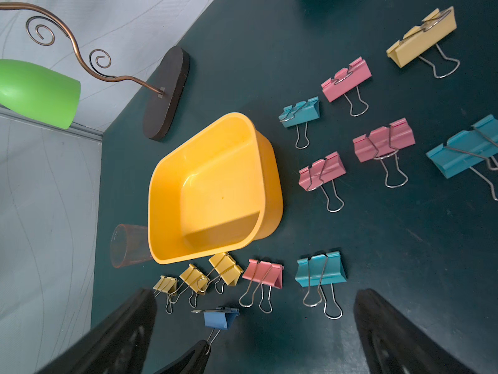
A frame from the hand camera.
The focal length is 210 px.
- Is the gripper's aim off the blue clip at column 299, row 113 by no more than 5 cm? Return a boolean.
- false
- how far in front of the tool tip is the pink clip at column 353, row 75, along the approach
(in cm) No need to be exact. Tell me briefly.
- Looks like 21 cm.
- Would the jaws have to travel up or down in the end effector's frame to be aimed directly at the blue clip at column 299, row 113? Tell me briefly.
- Go up.
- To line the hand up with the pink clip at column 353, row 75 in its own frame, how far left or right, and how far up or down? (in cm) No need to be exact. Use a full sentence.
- Move the gripper 12 cm to the right and 8 cm up.
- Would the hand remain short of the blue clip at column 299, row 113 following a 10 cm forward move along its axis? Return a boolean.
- true
